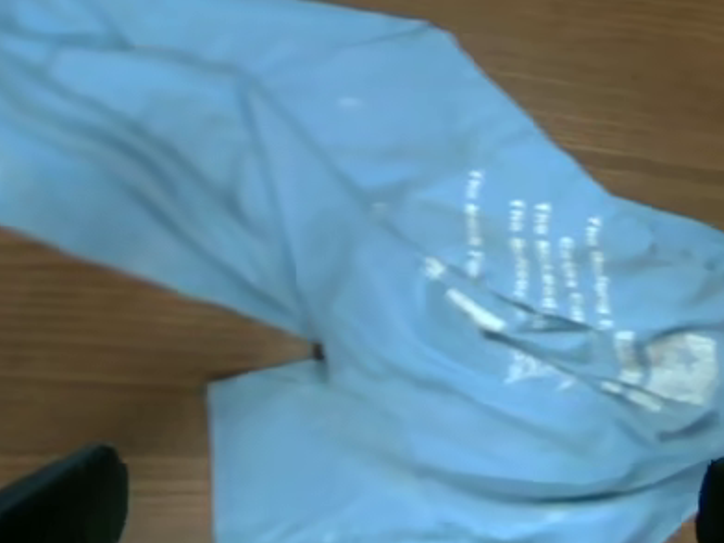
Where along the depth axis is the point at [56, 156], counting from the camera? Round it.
Maybe 35 centimeters.
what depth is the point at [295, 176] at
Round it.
The point at [295, 176] sits about 37 centimeters away.
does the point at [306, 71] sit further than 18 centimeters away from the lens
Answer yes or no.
Yes.
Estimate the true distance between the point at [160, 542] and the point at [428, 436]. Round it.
Roughly 17 centimeters in a straight line.
